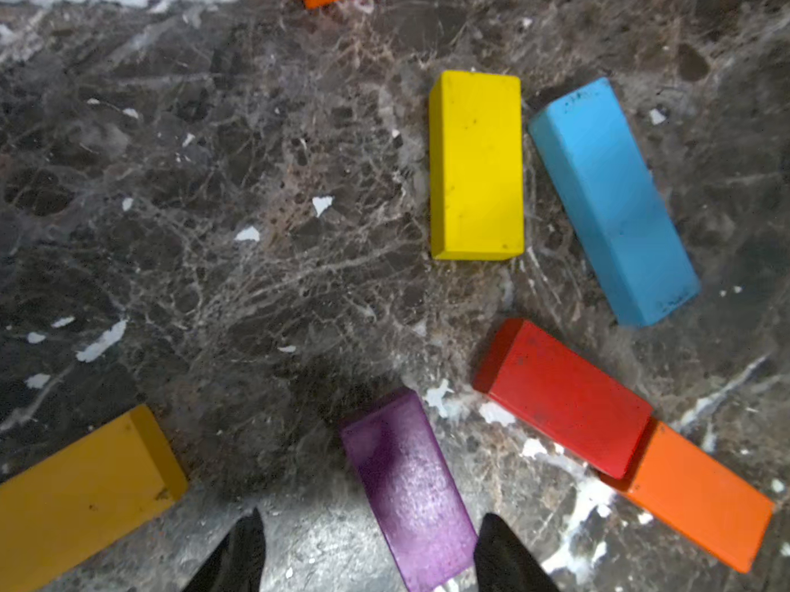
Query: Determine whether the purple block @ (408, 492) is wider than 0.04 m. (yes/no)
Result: No
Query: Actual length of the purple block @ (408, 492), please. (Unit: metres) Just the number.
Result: 0.061
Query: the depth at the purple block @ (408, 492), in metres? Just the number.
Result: 0.129
